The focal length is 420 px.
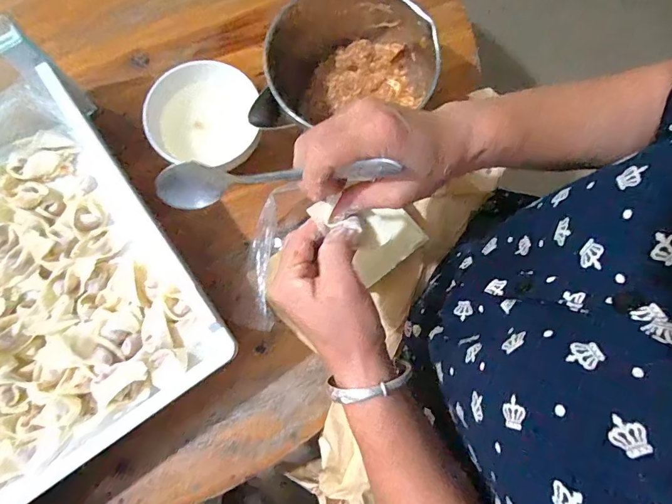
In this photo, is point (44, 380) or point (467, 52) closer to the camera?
point (44, 380)

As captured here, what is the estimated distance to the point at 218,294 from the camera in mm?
440

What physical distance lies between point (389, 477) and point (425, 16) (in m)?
0.40

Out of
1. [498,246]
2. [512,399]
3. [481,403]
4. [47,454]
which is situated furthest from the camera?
[47,454]

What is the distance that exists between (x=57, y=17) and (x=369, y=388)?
22.17 inches

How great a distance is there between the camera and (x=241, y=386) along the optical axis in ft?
1.36

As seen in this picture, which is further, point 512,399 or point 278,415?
point 278,415

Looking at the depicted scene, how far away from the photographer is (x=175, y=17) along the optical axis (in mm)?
504

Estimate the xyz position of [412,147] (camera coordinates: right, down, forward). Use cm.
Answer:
(4.5, -6.2, 24.6)

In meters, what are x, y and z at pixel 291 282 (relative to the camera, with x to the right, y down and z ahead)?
(-0.030, 0.020, 0.276)

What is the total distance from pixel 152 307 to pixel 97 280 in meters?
0.08

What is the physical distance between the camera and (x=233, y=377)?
41.6 centimetres

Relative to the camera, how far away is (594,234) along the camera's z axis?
0.22 meters

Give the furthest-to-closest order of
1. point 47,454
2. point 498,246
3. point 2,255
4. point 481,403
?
point 2,255
point 47,454
point 498,246
point 481,403

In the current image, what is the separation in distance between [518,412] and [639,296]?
3.11 inches

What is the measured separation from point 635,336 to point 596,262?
4.5 cm

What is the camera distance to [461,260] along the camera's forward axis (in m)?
0.39

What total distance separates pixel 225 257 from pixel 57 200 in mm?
183

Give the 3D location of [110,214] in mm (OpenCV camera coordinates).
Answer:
(-238, -40, 437)

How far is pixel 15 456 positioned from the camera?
0.36 meters

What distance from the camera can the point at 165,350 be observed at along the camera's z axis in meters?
0.37

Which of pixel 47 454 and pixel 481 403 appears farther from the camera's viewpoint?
pixel 47 454

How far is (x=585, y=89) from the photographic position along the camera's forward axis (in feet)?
1.03
